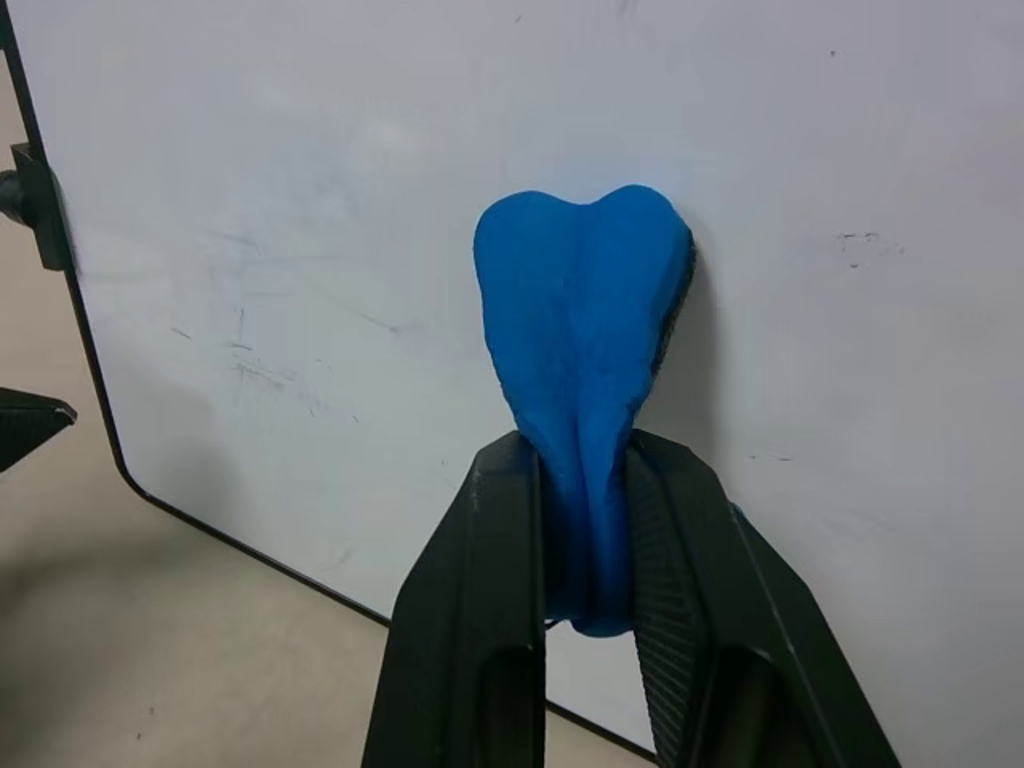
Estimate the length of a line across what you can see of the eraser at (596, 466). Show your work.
Real size ~ 6.7 cm
Opposite edges: (581, 203), (607, 636)
Size in the image = sqrt((607 - 581)**2 + (636 - 203)**2) = 434 px
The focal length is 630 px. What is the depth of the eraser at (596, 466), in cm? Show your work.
Distance from the camera = focal length * real size / size in the image = 630 * 6.7 / 434 = 9.7 cm
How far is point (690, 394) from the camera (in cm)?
11.8
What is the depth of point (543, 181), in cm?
11.0
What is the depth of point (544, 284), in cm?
10.1
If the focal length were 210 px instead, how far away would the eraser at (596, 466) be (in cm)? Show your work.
Distance from the camera = focal length * real size / size in the image = 210 * 6.7 / 434 = 3.2 cm
